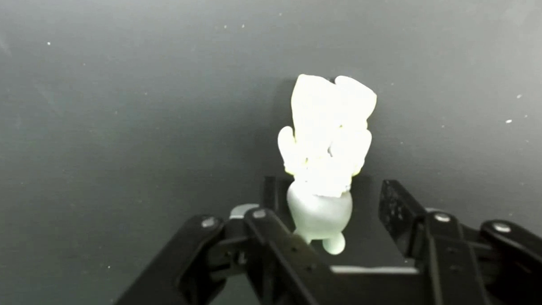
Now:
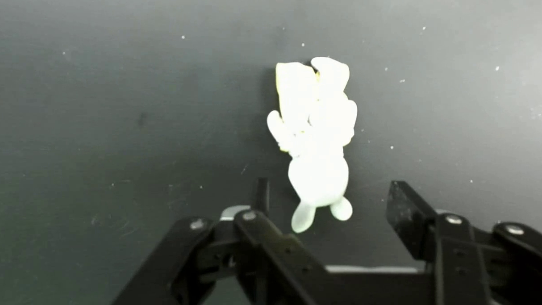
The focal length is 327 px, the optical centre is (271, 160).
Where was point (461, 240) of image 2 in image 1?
on the gripper
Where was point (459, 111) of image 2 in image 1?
out of view
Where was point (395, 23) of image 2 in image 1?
out of view
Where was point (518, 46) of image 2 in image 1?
out of view
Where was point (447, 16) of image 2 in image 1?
out of view
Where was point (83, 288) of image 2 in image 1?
out of view
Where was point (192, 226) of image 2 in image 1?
on the gripper
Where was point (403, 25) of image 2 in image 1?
out of view
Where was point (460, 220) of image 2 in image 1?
on the gripper
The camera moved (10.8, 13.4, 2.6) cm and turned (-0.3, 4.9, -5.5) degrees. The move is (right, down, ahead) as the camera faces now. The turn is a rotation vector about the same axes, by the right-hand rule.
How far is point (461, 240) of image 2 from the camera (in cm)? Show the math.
Match in image 1: it moves with the camera, so can't triangulate
Depth ~ 10.3 cm
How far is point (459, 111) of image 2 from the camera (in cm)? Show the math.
Match in image 1: out of view, so can't triangulate
Depth ~ 19.5 cm
